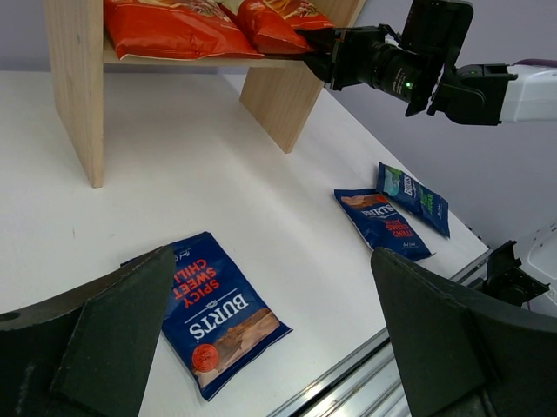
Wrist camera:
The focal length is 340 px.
end effector tip to the blue bag near <219, 326> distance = 12 inches
fingertip plane to the orange-red bag near <172, 29> = 13 inches
sideways offset of the orange-red bag near <172, 29> from fingertips = left by 5 inches
